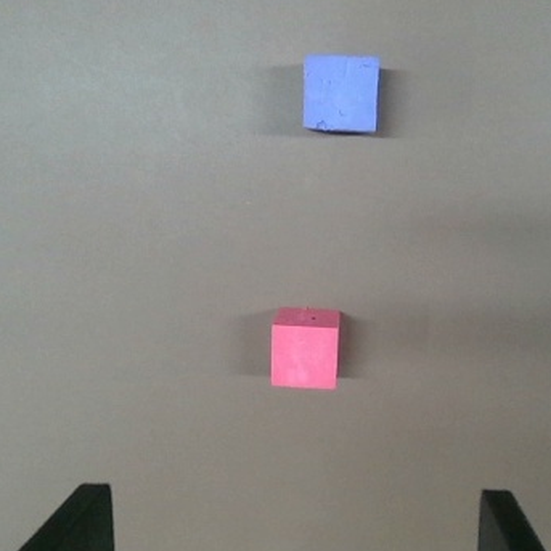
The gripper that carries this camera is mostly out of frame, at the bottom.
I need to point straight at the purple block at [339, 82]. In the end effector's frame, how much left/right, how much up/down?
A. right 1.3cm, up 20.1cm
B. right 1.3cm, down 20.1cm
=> A
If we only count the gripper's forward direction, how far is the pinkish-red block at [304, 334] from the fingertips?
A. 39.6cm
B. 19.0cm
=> A
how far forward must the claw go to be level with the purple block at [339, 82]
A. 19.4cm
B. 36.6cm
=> B
